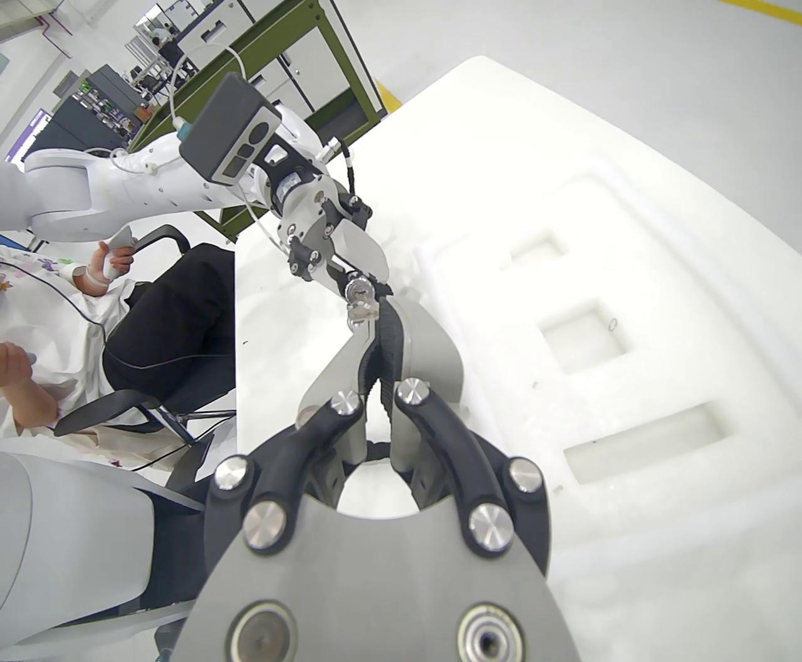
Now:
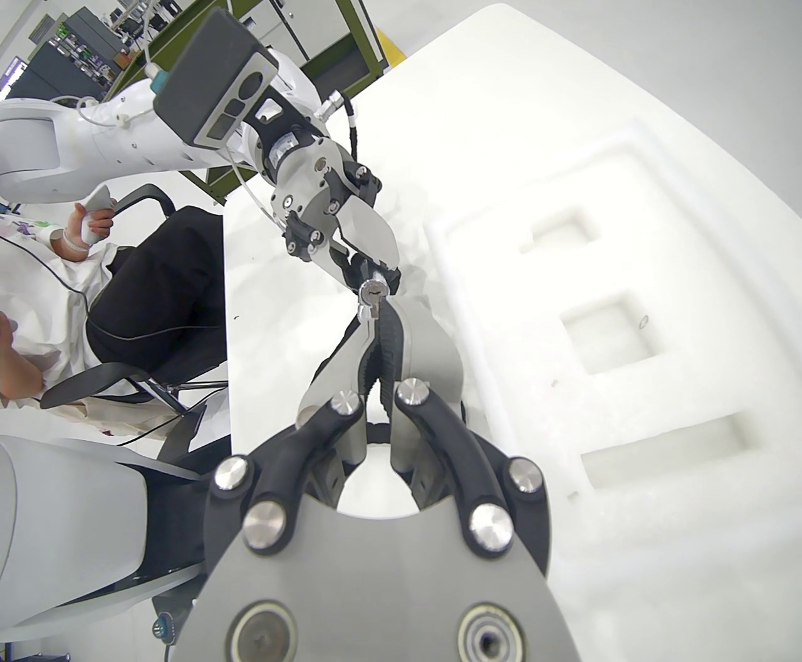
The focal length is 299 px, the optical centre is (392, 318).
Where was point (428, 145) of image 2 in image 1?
[418, 182]
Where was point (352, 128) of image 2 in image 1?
[349, 168]
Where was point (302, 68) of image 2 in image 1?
[306, 119]
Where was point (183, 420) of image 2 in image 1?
[190, 451]
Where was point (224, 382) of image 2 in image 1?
[232, 411]
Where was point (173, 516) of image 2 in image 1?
[177, 547]
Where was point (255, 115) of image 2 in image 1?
[265, 159]
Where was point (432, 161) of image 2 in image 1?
[422, 195]
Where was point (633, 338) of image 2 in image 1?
[605, 340]
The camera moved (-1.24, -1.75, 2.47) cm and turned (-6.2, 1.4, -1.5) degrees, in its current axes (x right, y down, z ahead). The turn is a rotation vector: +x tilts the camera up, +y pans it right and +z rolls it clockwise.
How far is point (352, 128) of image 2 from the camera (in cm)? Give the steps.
In image 1: (349, 168)
Lens distortion: small
With the camera's turn undone = (349, 168) rotated by (6.2, -1.4, 1.5) degrees = (343, 123)
Parallax in x = 343 - 352 = -9 px, too small to triangulate
Depth ≈ 28.3 cm
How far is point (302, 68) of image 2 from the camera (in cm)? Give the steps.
In image 1: (306, 119)
Lens distortion: too large to triangulate
Depth ≈ 98.9 cm
